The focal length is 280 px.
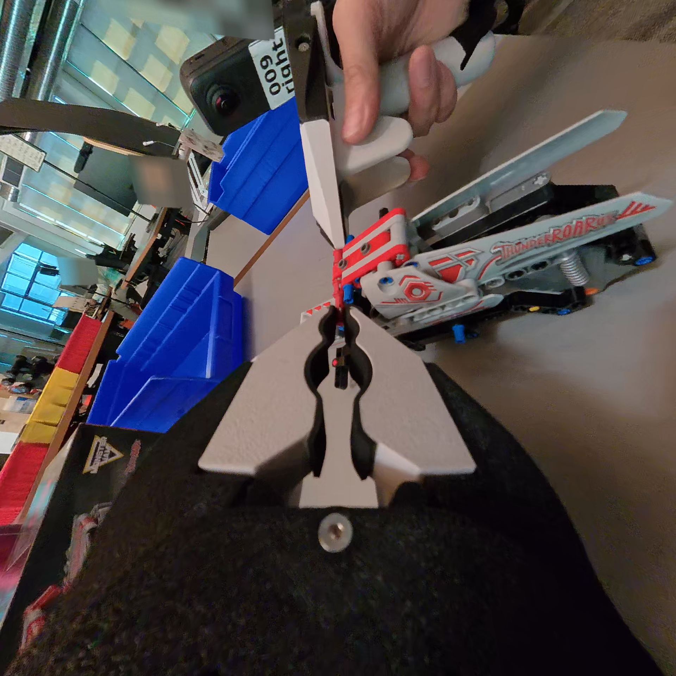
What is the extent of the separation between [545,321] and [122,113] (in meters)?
1.30

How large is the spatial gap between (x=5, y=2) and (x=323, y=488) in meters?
6.70

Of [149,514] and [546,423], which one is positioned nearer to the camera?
[149,514]

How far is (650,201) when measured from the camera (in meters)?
0.10

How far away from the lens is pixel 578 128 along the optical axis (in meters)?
0.10

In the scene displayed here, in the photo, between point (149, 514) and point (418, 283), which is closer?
point (149, 514)

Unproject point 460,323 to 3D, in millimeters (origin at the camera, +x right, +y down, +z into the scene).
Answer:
(65, -8, 150)

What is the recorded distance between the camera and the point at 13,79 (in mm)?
4164

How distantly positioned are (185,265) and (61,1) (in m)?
7.65

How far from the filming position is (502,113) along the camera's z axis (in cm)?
22.7

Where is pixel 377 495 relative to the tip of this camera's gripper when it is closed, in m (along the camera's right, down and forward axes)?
(0.024, 0.112, 0.022)

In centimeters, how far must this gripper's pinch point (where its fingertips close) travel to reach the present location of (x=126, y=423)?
31.3

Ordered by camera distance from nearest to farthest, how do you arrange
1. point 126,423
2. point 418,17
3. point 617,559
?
point 617,559 < point 418,17 < point 126,423

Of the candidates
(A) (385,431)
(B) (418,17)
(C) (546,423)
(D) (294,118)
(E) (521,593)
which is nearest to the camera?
(E) (521,593)

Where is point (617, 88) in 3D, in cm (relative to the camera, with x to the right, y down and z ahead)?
(17.0, -15.1, 17.2)

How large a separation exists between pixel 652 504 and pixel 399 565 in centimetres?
12.7

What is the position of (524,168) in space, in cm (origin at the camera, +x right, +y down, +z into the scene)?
(7.5, -6.8, 11.3)

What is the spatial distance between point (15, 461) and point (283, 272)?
159.3 centimetres

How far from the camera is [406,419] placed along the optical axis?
7.6cm

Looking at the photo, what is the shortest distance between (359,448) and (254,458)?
27mm

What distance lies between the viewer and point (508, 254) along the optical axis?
112mm

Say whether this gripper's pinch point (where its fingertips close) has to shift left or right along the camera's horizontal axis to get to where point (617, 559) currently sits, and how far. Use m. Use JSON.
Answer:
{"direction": "right", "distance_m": 0.106}

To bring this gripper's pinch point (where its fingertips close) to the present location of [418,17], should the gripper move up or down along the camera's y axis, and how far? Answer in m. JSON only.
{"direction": "up", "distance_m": 0.167}

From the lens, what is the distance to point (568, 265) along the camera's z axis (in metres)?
0.12

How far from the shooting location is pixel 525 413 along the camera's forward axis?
145 millimetres

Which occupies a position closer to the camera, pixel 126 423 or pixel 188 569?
pixel 188 569

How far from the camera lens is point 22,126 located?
27.18 inches
